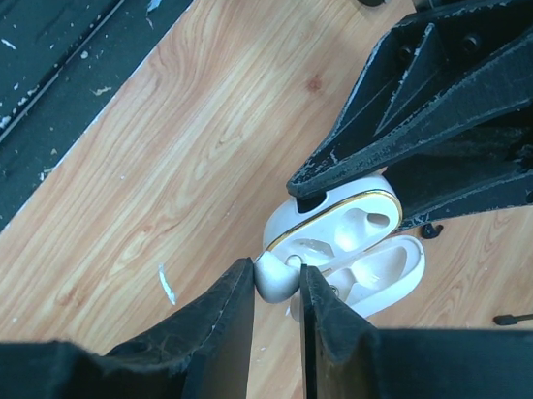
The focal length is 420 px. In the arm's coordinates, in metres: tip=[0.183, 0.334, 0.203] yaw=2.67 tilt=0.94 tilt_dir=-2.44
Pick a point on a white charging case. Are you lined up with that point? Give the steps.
White charging case: pixel (327, 237)
Going straight down, the gripper lands at: (276, 273)
Gap right in the image ≈ 0.014 m
Gap up in the image ≈ 0.013 m
Image right, in the arm's axes = (cos(yaw), sin(yaw)) = (cos(2.67), sin(2.67)) = (-0.891, 0.454)
Image up, in the arm's axes = (-sin(yaw), cos(yaw)) = (-0.454, -0.891)
Move = gap right × image right + gap up × image up = 0.014 × (-0.891, 0.454) + 0.013 × (-0.454, -0.891) = (-0.018, -0.005) m
Goal = tip + move = (0.183, 0.334) + (-0.018, -0.005) = (0.165, 0.329) m
Length of the move = √((-0.018)² + (-0.005)²) = 0.019 m
Lined up (within 0.02 m)? 0.019 < 0.02, so yes
